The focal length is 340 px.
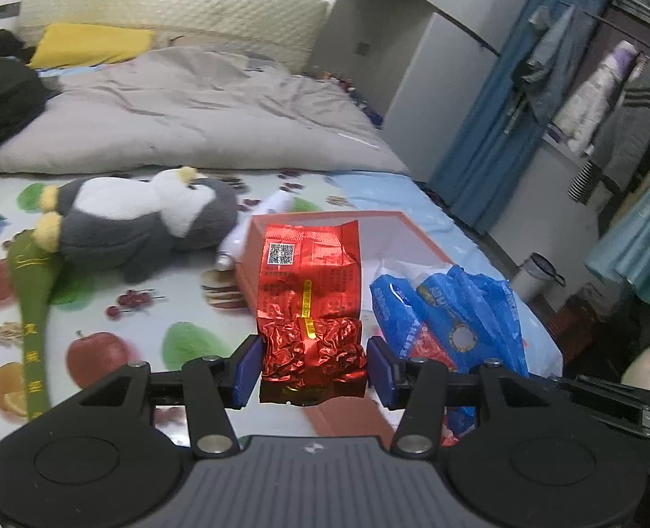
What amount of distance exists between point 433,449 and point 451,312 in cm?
13.4

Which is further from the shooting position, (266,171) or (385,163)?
(385,163)

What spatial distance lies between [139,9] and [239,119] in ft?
4.434

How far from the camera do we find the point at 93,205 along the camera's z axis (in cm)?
37.3

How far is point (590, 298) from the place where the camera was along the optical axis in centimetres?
135.2

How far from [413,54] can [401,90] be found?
0.253 metres

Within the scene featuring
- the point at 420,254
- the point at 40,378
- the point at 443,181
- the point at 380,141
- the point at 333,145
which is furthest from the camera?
the point at 443,181

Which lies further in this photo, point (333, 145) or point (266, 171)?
point (333, 145)

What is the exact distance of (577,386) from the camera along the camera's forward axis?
14.6 cm

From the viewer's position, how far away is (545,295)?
2.020 meters

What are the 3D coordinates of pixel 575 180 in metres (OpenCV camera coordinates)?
(1.263, -0.419, 1.319)

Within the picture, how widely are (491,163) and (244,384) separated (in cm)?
249.4

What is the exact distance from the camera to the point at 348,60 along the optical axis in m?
2.027

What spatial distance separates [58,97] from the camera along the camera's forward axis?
0.671m

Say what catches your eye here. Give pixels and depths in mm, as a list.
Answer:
- fruit-print sheet (104, 325): 370 mm
- plush penguin (136, 221): 408 mm
- red foil packet (310, 306): 171 mm

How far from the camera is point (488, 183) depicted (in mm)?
2210

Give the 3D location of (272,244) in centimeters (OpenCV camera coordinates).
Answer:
(-2.9, -1.1, 18.6)

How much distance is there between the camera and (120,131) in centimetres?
59.9
